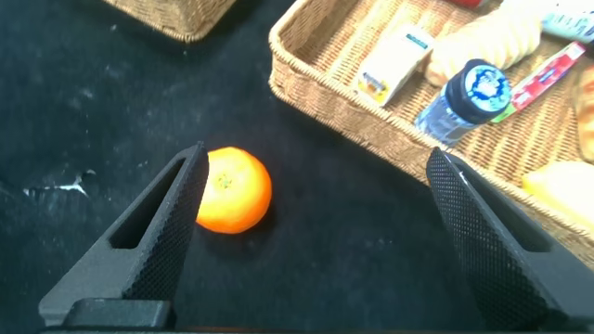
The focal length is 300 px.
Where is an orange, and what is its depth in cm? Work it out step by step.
Position in the image: (238, 190)
Edge pixels: (229, 233), (244, 150)
Apparent size = √((244 − 229)² + (233 − 150)²) = 84 px
Physical size ≈ 7.0 cm
Distance = focal length × physical size / apparent size = 300 × 7.0 / 84 = 25.0 cm
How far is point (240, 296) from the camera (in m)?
0.26
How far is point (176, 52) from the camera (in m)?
0.34
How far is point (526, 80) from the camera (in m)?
0.32
